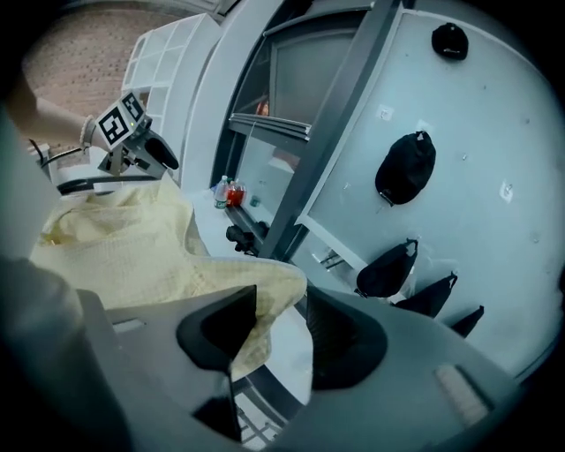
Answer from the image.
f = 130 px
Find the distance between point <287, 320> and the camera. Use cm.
56.3 cm

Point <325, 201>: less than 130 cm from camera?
yes

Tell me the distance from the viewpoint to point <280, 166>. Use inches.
34.1 in

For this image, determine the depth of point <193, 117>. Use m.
0.739 m

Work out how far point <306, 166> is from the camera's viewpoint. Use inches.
17.6 in

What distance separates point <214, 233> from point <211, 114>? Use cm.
90.0 cm

